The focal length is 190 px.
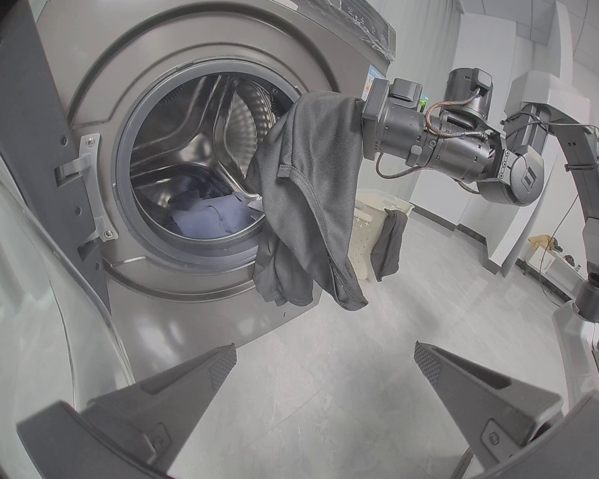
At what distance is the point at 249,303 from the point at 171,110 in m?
0.496

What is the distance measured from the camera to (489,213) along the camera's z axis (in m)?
1.712

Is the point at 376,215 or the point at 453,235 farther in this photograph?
the point at 453,235

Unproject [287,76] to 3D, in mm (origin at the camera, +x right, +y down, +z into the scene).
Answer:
(-23, -240, 237)

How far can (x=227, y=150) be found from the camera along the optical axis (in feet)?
1.649

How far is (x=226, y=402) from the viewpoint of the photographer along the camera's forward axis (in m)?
0.356

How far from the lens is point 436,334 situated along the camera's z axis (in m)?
0.606

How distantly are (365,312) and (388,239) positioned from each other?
0.983ft

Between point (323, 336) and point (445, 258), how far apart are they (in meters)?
1.270

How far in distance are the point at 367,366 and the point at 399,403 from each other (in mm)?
147

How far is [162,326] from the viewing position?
0.296m

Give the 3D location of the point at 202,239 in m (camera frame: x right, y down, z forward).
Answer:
(-0.194, -0.001, 0.370)

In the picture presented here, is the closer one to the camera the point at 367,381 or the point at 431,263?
the point at 367,381

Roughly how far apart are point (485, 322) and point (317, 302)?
93.2 centimetres

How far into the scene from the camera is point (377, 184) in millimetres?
1587

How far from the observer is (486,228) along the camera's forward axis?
176.2cm

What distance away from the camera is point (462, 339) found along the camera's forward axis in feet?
1.910

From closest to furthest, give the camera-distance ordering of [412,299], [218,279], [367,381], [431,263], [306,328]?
[218,279] < [367,381] < [306,328] < [412,299] < [431,263]

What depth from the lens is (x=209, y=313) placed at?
356 mm

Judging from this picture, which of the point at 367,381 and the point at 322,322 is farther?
the point at 322,322

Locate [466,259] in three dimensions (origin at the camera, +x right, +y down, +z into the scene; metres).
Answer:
(1.455, 0.161, 1.316)

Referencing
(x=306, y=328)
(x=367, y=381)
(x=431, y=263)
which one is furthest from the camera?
(x=431, y=263)

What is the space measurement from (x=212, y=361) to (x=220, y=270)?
0.276 metres
